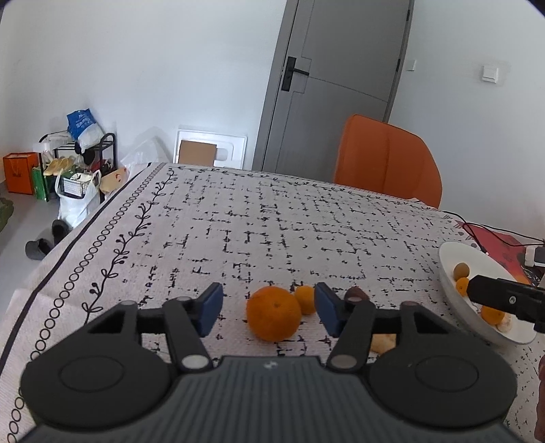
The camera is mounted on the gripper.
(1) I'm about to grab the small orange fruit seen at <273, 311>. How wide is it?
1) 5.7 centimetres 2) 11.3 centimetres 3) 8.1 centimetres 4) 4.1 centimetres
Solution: 4
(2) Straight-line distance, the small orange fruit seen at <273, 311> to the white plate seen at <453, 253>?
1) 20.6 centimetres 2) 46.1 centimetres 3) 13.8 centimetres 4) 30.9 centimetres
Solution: 4
